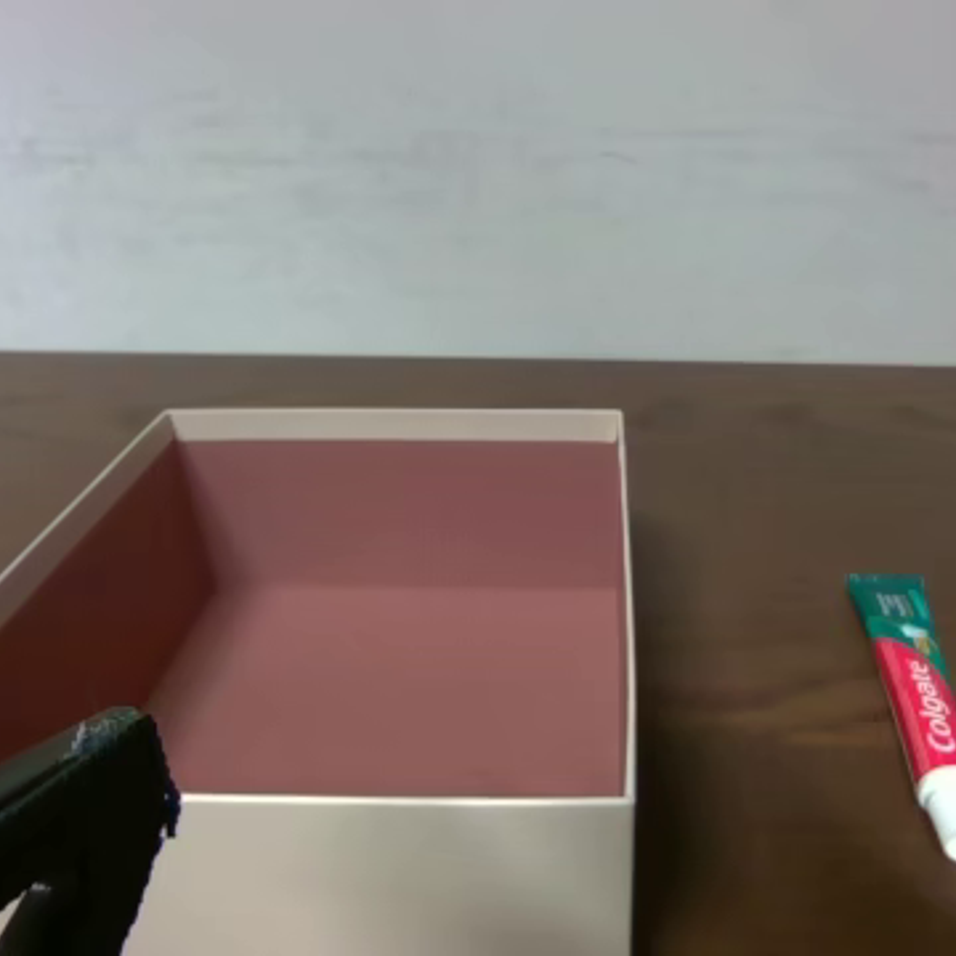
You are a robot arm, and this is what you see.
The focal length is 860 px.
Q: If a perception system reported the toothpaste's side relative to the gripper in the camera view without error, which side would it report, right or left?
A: right
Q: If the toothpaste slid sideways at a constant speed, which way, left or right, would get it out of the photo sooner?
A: right
